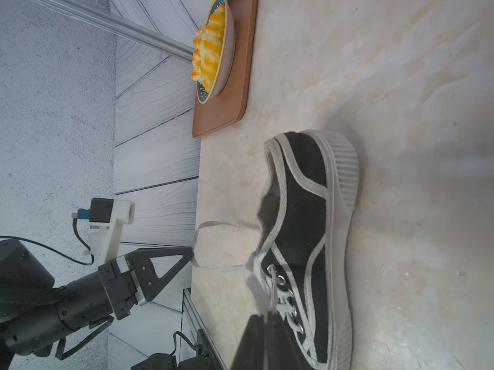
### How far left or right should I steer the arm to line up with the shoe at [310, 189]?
Right: 3.3 centimetres

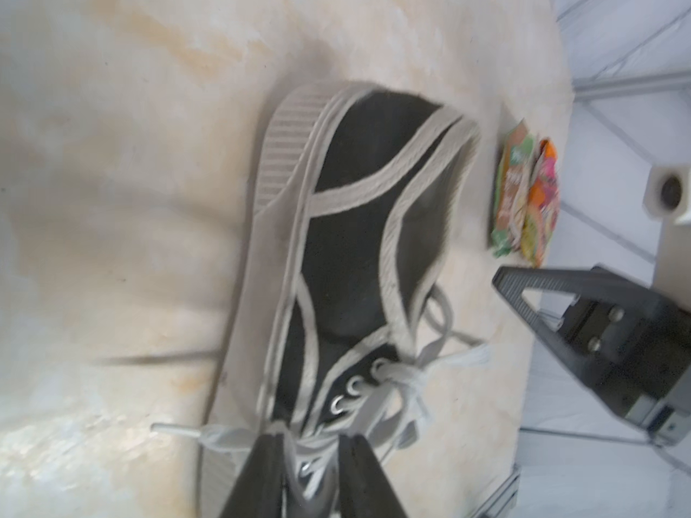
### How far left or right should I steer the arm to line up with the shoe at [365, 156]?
Right: 2.4 centimetres

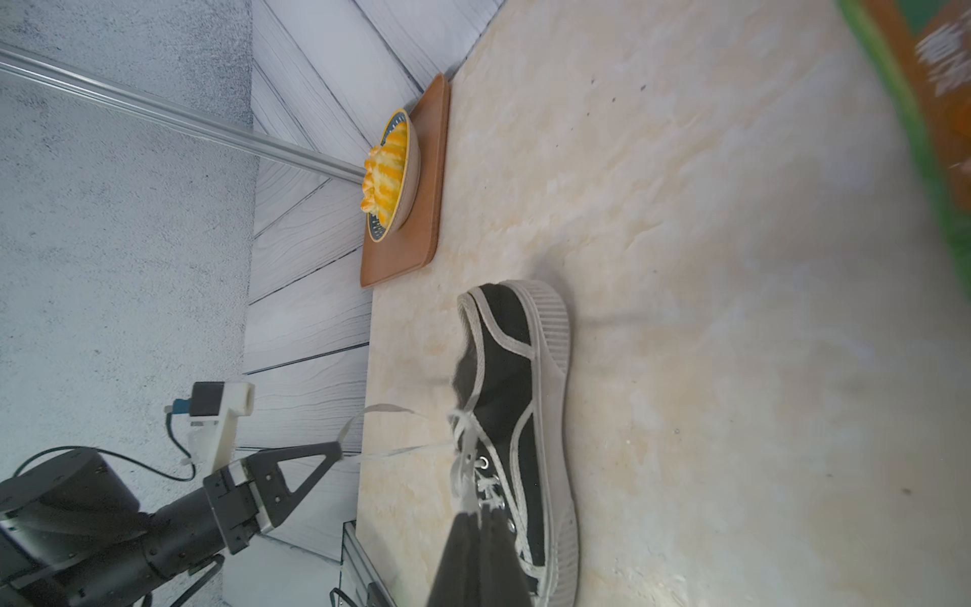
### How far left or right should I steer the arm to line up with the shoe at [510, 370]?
Right: 2.0 centimetres

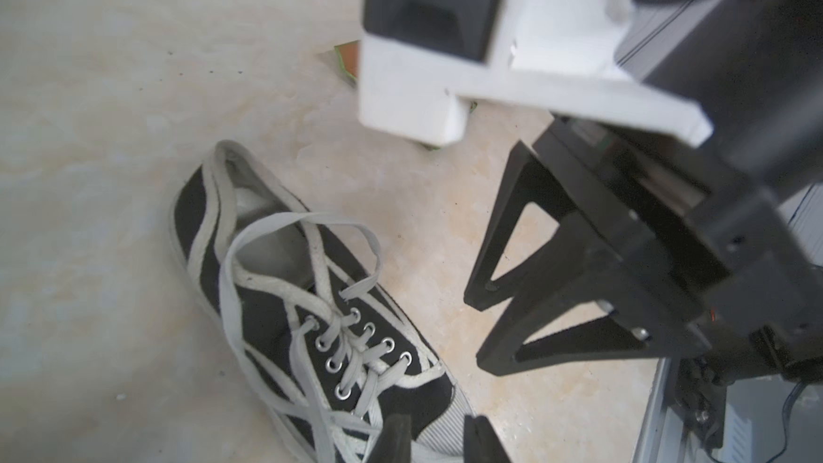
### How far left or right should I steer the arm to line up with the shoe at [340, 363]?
Left: 4.5 centimetres

